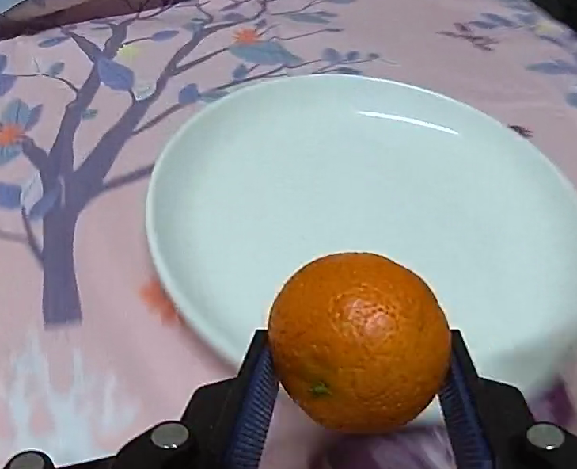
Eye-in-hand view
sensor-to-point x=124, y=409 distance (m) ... 0.194
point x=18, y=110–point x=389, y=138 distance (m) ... 0.285
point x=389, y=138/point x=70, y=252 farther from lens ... point x=389, y=138
